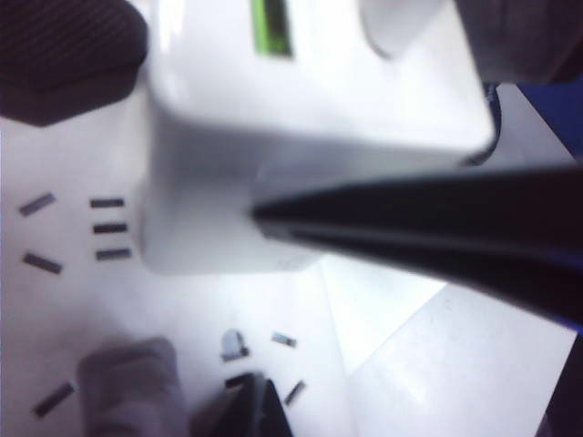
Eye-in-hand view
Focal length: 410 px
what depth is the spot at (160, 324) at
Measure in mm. 103 millimeters
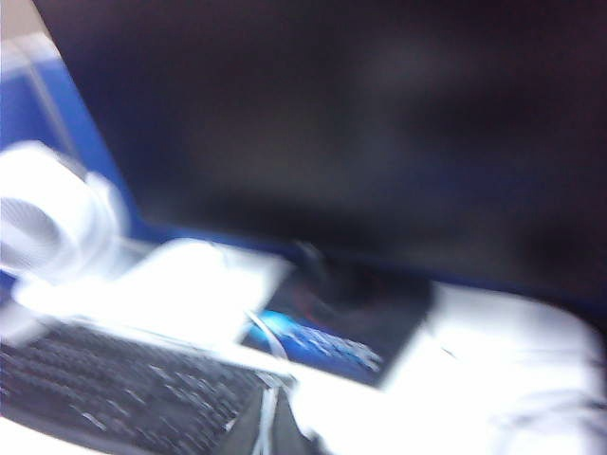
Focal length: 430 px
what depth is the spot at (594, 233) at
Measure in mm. 360 millimeters
